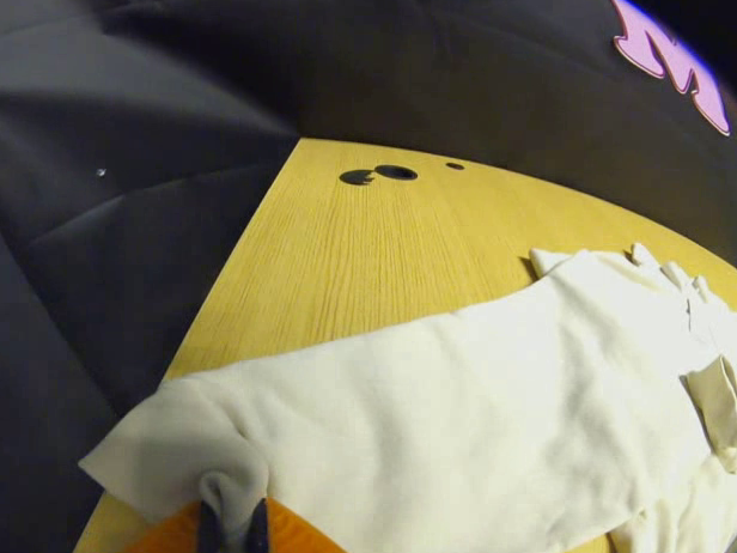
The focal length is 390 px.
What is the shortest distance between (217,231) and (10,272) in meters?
0.31

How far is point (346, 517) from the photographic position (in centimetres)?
11.9

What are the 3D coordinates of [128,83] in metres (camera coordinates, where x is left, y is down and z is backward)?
(0.270, -0.306, -0.369)

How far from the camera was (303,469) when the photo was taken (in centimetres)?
13.1

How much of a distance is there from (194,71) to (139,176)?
189 millimetres

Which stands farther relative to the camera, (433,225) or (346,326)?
(433,225)

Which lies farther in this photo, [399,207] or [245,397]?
[399,207]

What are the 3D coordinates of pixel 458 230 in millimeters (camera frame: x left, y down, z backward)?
(-88, -51, -358)

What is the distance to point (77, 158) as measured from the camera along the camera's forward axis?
365 millimetres

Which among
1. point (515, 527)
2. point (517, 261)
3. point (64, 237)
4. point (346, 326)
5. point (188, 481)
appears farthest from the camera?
point (64, 237)

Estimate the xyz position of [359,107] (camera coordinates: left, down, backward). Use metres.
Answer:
(-0.008, -0.283, -0.522)

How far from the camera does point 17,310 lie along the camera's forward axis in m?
0.33

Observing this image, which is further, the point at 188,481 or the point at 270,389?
the point at 270,389

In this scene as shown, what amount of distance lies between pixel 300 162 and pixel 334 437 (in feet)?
1.34

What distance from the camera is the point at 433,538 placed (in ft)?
0.39

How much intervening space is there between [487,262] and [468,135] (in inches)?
13.34

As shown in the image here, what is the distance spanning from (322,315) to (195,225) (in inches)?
15.17

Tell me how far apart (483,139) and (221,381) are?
56.1cm

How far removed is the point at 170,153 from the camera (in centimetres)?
45.4

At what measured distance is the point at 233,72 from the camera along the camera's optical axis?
1.454 feet

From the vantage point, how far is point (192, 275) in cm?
54.2

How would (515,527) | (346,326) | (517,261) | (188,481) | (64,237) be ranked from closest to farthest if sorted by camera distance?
(188,481), (515,527), (346,326), (517,261), (64,237)

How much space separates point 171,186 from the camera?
47.5 cm
